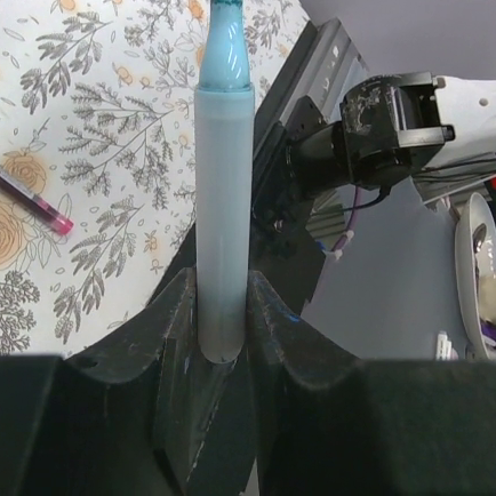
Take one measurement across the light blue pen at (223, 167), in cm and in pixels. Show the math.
Physical span ~ 1.4 cm
Edge pixels: (196, 167), (252, 167)
Span in the image = 252 - 196 = 56 px
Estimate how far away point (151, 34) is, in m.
0.370
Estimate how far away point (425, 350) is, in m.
0.601
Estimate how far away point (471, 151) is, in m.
0.377
